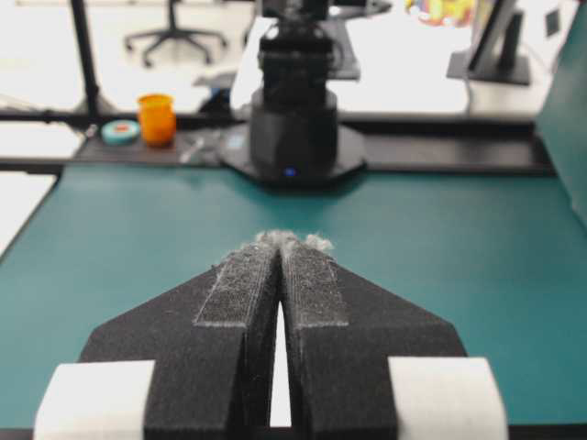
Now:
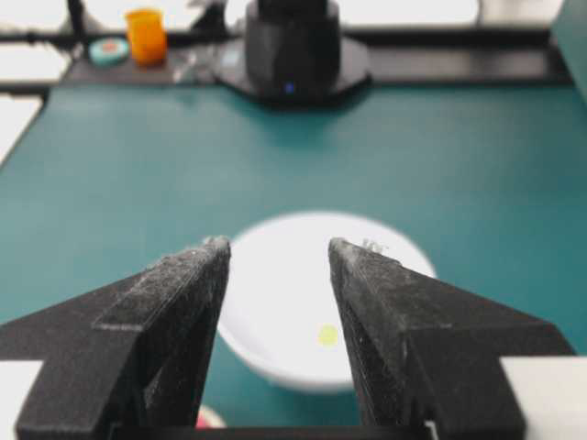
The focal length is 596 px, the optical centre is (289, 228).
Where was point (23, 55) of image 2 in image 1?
[39, 134]
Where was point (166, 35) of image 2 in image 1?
[175, 119]
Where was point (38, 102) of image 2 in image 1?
[51, 179]
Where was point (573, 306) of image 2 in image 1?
[556, 391]
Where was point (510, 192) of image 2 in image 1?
[496, 277]
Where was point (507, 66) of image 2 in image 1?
[494, 156]
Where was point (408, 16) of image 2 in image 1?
[402, 105]
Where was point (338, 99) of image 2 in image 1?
[336, 184]
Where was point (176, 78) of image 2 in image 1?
[183, 159]
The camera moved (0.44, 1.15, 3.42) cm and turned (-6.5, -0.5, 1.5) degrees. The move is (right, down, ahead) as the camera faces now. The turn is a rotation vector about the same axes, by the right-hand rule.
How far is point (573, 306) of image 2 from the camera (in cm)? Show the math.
Match in image 1: (556, 391)
Lens distortion: small
Corrected for the turn = (556, 391) rotated by (6.5, 0.5, -1.5) degrees = (559, 314)
Shift in x = 559 - 573 = -14 px
Pixels from centre = 559 - 289 = 270 px
Depth = (focal length * move right - pixels from centre * move ahead) / shift = (596 * 0.44 - 270 * 3.42) / (-14) = (262.24 - 923.4) / (-14) = -661.16 / (-14) = 47.2 cm
